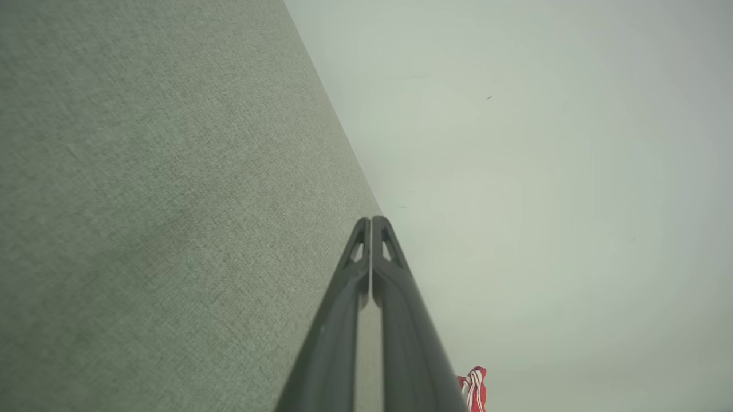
Question: What depth would a depth sensor at the camera report for the spot at pixel (127, 305)? No need to be exact. Reply in plain English.
Answer: Its depth is about 5 in.

Question: What depth would a depth sensor at the camera report for the spot at pixel (158, 294)? No need to be exact. Reply in plain English.
Answer: Its depth is about 5 in.

Question: What depth would a depth sensor at the camera report for the spot at pixel (280, 274)? No need to be exact. Reply in plain English.
Answer: Its depth is about 9 in.

Question: What depth would a depth sensor at the camera report for the spot at pixel (538, 242)? No need to be exact. Reply in plain English.
Answer: Its depth is about 27 in.

Question: What depth would a depth sensor at the camera report for the spot at pixel (645, 56)? No need to be exact. Reply in plain English.
Answer: Its depth is about 18 in.

